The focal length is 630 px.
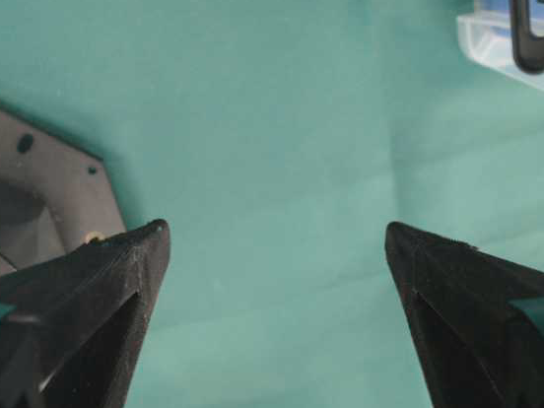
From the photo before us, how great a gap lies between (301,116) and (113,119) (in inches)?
4.63

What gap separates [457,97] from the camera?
419 mm

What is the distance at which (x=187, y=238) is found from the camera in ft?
1.395

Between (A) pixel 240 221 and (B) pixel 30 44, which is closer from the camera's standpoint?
(B) pixel 30 44

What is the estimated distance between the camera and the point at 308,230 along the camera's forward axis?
0.438m

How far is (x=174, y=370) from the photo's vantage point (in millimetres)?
466

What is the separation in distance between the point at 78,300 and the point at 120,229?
0.970 feet

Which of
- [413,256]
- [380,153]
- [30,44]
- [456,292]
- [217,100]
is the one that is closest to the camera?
[456,292]

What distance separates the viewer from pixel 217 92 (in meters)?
0.391

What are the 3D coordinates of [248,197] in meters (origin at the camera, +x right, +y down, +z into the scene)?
(-0.016, -0.004, 0.421)

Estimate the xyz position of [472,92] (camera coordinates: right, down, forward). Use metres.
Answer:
(0.134, -0.075, 0.419)

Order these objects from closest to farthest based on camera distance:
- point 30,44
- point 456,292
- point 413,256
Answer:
point 456,292
point 413,256
point 30,44

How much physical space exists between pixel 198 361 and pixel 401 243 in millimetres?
345

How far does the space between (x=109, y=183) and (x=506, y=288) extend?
1.025ft

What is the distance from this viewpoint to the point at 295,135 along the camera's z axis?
1.344 feet

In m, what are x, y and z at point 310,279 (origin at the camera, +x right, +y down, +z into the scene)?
(0.028, 0.055, 0.454)

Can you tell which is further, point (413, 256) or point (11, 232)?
point (11, 232)

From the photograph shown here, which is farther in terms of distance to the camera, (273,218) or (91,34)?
(273,218)

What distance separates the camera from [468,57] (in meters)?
0.399

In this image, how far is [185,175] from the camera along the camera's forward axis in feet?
1.338

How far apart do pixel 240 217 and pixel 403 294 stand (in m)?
0.280

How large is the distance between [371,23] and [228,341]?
24.5 cm

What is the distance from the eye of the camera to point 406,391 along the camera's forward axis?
50.9 centimetres
